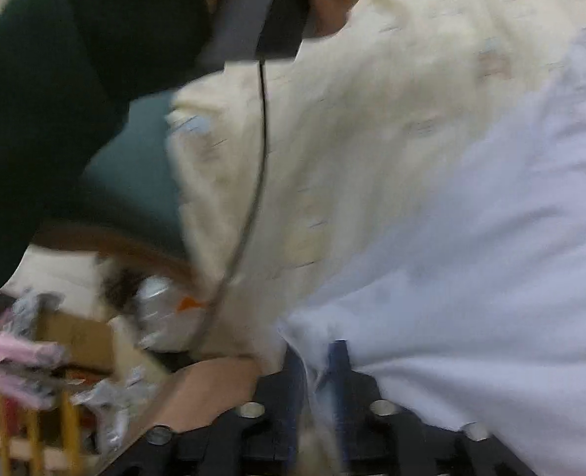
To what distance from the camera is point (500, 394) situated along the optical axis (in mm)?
89

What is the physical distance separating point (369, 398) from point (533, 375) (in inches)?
2.86

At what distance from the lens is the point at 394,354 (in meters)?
0.127

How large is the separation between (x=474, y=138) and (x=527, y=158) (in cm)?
3.5

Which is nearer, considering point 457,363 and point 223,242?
point 457,363

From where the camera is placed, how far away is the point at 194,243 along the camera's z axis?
0.246 metres

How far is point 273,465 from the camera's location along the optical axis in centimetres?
6.2

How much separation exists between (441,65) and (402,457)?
24.6 centimetres

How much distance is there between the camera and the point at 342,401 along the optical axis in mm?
83

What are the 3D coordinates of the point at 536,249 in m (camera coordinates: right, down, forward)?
(0.114, 0.002, 0.110)

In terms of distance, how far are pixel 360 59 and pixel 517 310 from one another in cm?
25.1

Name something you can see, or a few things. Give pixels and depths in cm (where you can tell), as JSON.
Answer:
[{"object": "white garment", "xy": [534, 238], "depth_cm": 11.3}, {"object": "yellow wooden rack", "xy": [17, 440]}, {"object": "cable", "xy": [263, 164]}]

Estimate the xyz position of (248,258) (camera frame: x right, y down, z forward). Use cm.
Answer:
(-3.2, 1.5, 22.2)

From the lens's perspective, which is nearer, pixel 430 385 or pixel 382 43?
pixel 430 385

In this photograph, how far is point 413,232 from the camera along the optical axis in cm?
15.5

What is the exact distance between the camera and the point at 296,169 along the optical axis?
0.230 m

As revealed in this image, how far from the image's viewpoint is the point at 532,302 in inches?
3.92

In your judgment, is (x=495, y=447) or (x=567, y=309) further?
(x=567, y=309)
